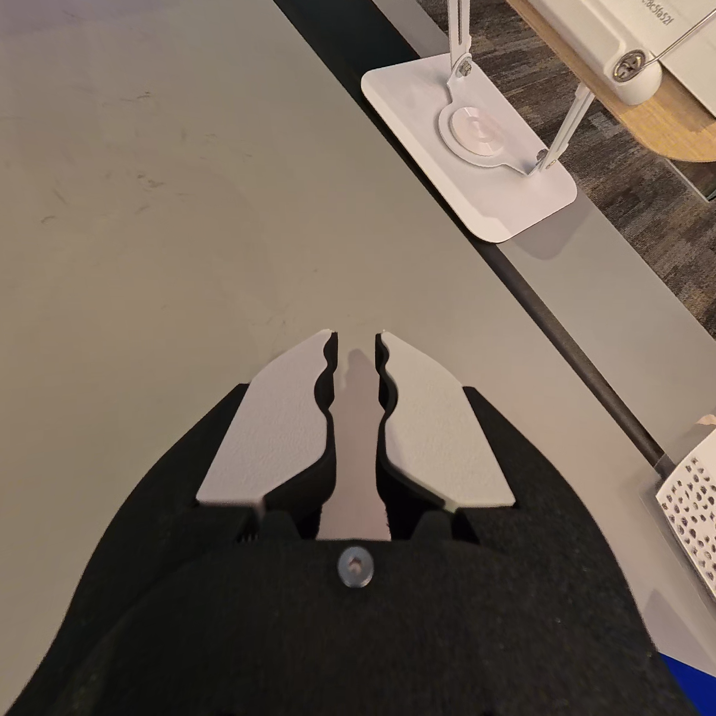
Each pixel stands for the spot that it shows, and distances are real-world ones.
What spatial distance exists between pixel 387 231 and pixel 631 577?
0.328 metres

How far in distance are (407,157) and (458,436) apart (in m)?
0.306

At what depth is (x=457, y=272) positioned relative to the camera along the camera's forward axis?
0.266 metres

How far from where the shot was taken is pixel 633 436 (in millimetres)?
259

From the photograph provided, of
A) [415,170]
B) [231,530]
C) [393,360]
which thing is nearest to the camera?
[231,530]

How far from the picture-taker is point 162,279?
20.8 centimetres

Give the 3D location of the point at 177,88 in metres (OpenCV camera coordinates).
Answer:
(-0.154, -0.230, 0.256)

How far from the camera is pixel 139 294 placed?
0.201 metres

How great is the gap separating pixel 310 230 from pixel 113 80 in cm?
20.0

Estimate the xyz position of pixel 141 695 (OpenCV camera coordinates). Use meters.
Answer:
(-0.026, 0.041, 0.037)

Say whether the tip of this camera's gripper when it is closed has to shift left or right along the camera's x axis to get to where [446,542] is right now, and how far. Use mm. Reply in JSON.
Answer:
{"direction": "right", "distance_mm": 16}

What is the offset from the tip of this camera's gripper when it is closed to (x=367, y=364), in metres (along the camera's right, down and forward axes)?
(0.008, 0.015, 0.080)

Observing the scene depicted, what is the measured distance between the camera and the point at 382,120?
11.82 inches

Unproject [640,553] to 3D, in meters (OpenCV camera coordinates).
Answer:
(0.215, 0.149, 0.229)

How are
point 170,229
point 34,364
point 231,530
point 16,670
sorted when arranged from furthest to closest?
point 170,229 → point 34,364 → point 16,670 → point 231,530

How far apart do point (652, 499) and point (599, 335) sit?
143 mm

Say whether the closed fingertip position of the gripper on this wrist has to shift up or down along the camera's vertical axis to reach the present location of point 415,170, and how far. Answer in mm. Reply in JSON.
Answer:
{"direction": "up", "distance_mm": 172}

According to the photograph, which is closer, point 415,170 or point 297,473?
point 297,473

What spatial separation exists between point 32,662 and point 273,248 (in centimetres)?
26.2

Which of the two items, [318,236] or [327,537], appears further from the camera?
[318,236]

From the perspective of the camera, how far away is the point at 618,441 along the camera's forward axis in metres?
0.253

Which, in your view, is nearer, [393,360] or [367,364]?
[393,360]

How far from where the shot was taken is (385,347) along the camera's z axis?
0.373 feet

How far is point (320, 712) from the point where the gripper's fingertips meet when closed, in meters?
0.119

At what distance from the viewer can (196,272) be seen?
21.4 centimetres

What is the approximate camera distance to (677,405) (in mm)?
280
